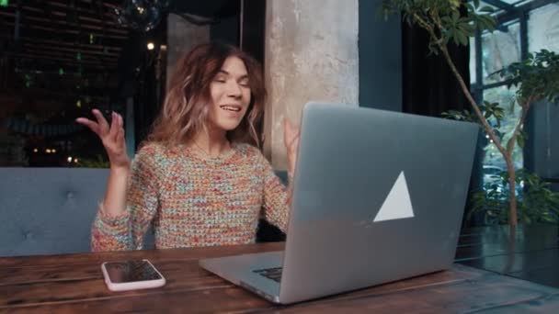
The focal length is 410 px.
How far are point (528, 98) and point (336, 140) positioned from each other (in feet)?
7.51

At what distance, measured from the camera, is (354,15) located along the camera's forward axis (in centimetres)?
206

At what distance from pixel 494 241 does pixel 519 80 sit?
61.5 inches

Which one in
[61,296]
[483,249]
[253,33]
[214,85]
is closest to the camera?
[61,296]

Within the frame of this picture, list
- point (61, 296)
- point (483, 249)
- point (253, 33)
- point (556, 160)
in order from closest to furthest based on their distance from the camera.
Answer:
point (61, 296), point (483, 249), point (253, 33), point (556, 160)

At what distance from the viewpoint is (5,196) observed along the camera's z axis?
4.51ft

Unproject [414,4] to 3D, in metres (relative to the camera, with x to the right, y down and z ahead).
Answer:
(0.73, -0.82, 2.19)

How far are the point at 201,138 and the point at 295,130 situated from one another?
1.55ft

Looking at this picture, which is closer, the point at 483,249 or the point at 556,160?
the point at 483,249

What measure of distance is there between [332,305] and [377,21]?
347 centimetres

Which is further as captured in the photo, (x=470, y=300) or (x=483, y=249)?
(x=483, y=249)

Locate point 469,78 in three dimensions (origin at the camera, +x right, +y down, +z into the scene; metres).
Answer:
(1.59, -0.66, 3.40)

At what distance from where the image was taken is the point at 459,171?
2.26ft

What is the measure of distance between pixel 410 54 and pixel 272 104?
83.1 inches

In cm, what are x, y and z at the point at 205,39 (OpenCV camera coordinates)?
(-74, -119, 407)

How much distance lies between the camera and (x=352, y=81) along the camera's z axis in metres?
2.04

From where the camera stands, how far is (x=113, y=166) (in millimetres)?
923

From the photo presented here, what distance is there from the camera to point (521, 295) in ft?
2.01

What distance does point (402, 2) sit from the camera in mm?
2203

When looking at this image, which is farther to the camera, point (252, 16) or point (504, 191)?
point (504, 191)

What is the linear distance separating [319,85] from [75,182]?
1123 mm

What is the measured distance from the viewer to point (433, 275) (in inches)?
28.2

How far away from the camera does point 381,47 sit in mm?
3631
